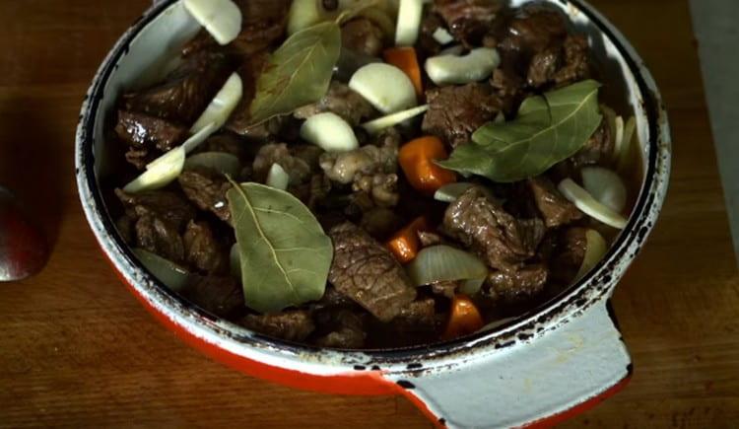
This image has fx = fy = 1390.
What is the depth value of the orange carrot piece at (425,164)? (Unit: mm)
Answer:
Maybe 601 mm.
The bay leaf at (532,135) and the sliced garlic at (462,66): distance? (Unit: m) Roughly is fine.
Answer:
Best guess: 0.06 m.
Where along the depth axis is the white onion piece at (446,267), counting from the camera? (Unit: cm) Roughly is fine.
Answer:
Looks like 57 cm.
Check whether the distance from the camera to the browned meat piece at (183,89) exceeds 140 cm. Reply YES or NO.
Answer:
NO
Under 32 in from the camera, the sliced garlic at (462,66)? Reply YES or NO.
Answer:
YES
